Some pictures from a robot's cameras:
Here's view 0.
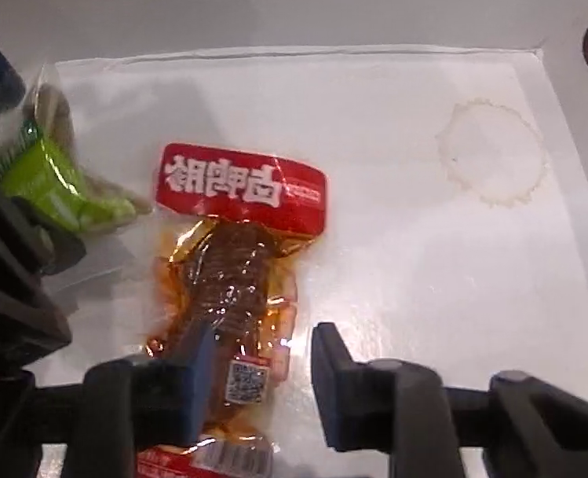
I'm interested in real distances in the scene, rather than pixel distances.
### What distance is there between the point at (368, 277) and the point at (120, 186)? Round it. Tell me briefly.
About 0.11 m, straight-line.

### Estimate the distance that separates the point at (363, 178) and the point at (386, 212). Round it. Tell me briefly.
I get 0.02 m.

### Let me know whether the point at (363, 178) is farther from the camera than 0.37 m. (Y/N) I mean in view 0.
N

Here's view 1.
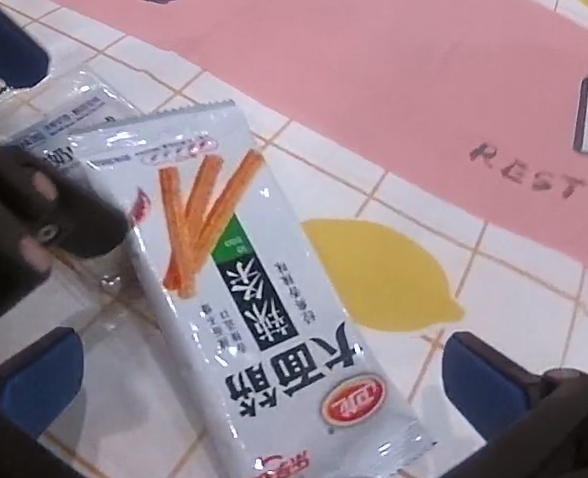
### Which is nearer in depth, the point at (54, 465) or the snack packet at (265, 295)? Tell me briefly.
Pretty sure it's the point at (54, 465).

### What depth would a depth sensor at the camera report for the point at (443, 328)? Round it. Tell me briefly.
Maybe 0.20 m.

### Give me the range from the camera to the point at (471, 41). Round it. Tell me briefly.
Roughly 0.34 m from the viewpoint.

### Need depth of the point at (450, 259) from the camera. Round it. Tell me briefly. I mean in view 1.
It's 0.22 m away.

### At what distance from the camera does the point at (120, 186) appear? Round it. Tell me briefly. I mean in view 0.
Somewhere near 0.23 m.

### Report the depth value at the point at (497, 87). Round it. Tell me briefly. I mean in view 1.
Roughly 0.31 m from the viewpoint.

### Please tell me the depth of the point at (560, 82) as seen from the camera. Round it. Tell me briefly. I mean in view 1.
Maybe 0.33 m.

